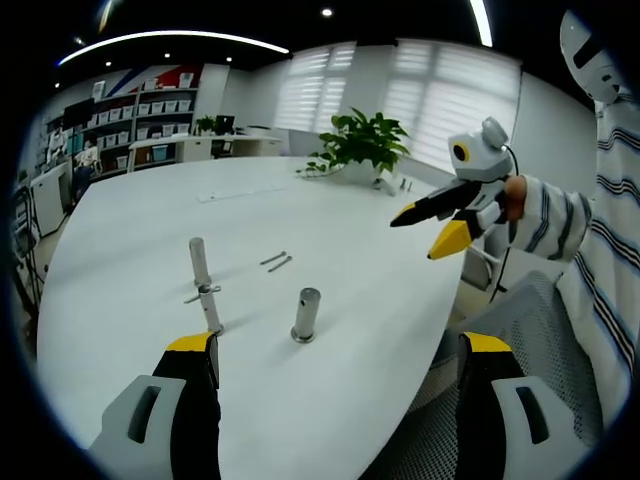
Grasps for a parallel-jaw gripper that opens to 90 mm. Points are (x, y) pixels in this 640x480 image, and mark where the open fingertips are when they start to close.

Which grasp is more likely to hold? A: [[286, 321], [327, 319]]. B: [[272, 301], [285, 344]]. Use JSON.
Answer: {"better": "A", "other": "misses"}

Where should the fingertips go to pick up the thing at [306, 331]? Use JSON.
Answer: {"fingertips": [[282, 308], [329, 323]]}

